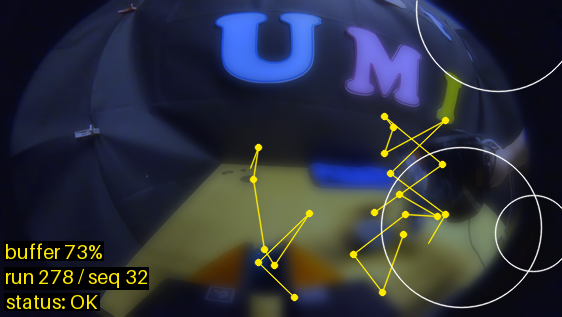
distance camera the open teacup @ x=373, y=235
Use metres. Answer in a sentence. The estimated depth of the open teacup @ x=373, y=235 from the camera is 0.266 m.
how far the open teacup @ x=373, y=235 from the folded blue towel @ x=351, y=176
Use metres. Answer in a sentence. The actual distance between the open teacup @ x=373, y=235 and the folded blue towel @ x=351, y=176 is close to 0.347 m.
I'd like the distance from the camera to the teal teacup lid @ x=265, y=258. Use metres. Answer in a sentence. The camera is separated from the teal teacup lid @ x=265, y=258 by 0.103 m.
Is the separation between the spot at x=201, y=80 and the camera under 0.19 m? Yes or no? no
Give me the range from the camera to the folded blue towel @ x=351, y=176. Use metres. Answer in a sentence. Looking through the camera, the folded blue towel @ x=351, y=176 is about 0.592 m away.
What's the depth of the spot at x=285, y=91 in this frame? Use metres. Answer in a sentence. The spot at x=285, y=91 has a depth from the camera of 0.513 m.
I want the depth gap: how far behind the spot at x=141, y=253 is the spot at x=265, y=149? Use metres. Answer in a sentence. With the spot at x=141, y=253 set to zero depth, the spot at x=265, y=149 sits at 0.449 m.
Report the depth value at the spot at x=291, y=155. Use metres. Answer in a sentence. The camera is separated from the spot at x=291, y=155 by 0.649 m.
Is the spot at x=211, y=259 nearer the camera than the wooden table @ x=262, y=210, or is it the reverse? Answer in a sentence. Depth-wise, of the spot at x=211, y=259 and the wooden table @ x=262, y=210, the nearer is the spot at x=211, y=259.
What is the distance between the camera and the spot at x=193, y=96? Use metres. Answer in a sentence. From where the picture was taken, the spot at x=193, y=96 is about 0.498 m away.
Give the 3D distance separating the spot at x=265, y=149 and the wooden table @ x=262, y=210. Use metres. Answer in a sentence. The straight-line distance between the spot at x=265, y=149 and the wooden table @ x=262, y=210 is 0.300 m.
